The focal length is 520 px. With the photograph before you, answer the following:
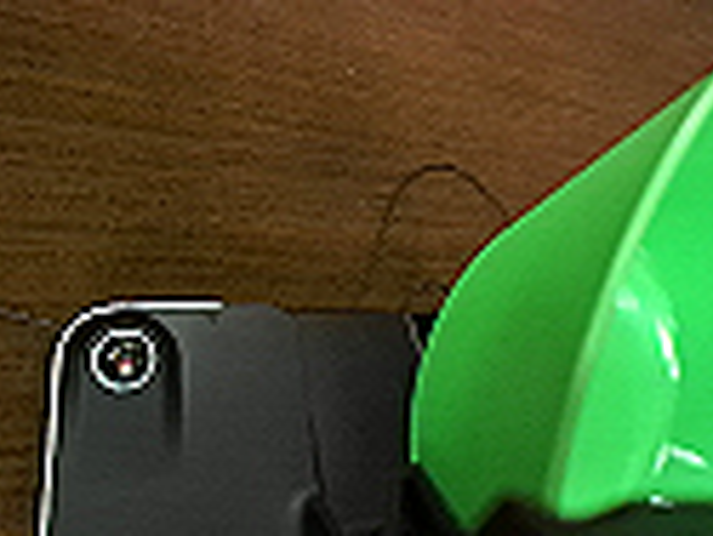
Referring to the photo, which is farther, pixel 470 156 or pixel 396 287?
pixel 470 156

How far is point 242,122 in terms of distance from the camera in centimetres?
94.2

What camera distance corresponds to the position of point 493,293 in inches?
5.41

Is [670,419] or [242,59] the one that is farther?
[242,59]

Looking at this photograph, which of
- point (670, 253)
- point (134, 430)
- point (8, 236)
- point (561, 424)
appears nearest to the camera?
point (561, 424)

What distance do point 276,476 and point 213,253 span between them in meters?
0.45

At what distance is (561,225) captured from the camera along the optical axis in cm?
12.3

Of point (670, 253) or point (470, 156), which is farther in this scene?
point (470, 156)

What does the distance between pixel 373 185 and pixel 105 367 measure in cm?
68.9

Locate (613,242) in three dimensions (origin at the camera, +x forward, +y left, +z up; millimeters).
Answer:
(99, -48, 5)

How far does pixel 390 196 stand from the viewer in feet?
3.44

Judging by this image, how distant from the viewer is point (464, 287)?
0.15 metres

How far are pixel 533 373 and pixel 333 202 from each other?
88.6 centimetres

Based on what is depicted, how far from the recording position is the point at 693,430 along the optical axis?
19.0 cm

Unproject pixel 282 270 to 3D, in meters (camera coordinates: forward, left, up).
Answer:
(0.882, 0.127, -0.005)

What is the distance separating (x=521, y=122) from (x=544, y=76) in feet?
0.77

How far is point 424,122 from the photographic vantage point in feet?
3.85

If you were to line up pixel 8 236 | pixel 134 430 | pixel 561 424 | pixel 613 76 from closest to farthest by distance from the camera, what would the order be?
pixel 561 424 → pixel 134 430 → pixel 8 236 → pixel 613 76

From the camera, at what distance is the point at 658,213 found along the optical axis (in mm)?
170

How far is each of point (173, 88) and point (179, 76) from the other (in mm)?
28

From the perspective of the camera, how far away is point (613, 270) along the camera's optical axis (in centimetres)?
9.5

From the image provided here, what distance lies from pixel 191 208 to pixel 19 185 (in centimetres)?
24.2

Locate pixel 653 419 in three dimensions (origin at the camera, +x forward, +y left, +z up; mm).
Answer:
(185, -104, -53)
